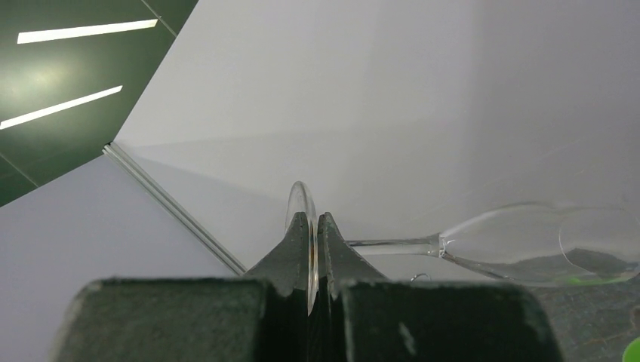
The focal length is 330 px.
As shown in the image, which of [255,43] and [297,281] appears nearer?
[297,281]

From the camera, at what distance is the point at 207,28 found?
70.9 centimetres

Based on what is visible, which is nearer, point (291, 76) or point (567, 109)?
point (567, 109)

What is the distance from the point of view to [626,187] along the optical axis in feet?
1.979

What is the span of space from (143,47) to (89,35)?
457 millimetres

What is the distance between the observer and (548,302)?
0.650m

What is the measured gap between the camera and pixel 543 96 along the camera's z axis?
57.4 centimetres

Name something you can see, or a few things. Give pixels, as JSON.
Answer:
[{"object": "wine glass", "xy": [528, 245]}]

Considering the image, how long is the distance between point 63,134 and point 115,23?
94.7 cm

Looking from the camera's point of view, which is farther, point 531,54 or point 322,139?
point 322,139

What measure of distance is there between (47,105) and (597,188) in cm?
312.0

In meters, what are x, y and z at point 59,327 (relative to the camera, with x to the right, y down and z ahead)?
(-0.581, 0.326, 0.725)

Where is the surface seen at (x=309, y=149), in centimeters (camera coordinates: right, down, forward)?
(-2.3, -7.8, 79.0)

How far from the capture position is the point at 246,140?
2.741ft

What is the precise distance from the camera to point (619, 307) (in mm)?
559

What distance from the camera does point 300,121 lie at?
2.488 ft

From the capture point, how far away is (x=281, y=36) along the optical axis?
67.0 cm

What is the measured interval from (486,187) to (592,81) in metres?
0.257
